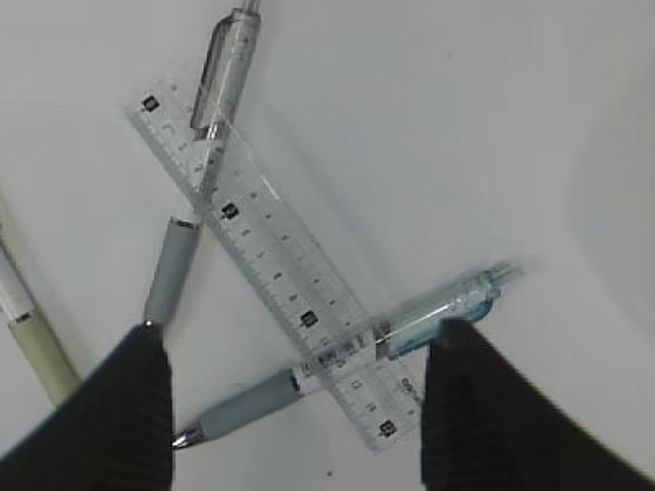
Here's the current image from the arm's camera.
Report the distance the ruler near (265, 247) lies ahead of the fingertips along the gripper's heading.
6.6 in
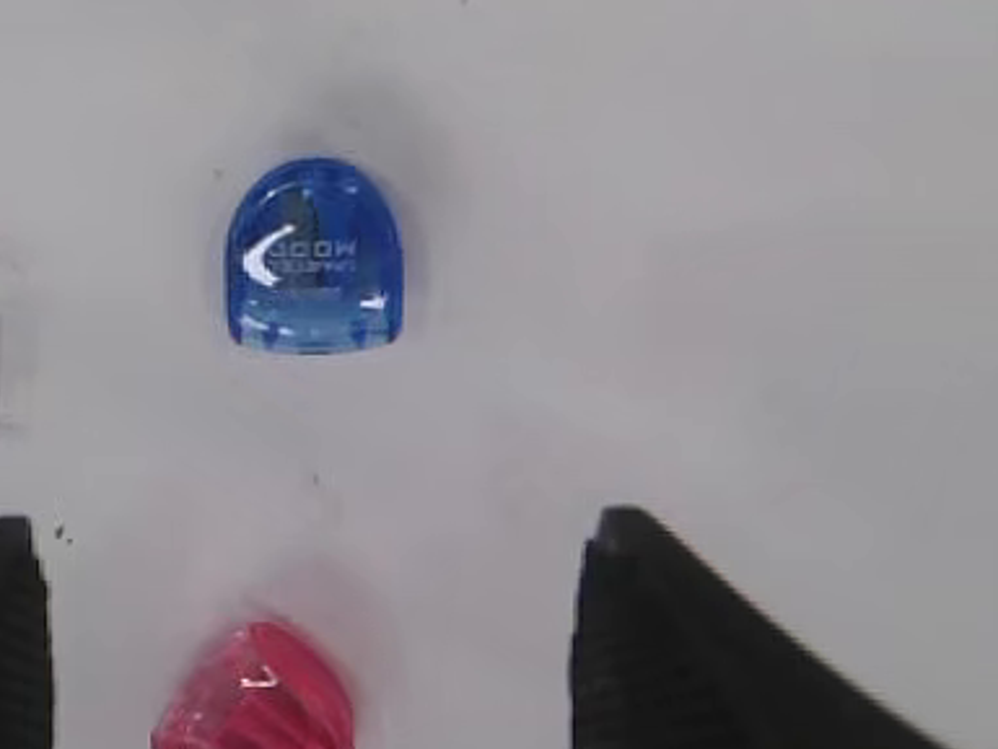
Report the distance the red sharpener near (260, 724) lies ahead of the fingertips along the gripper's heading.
4.2 in
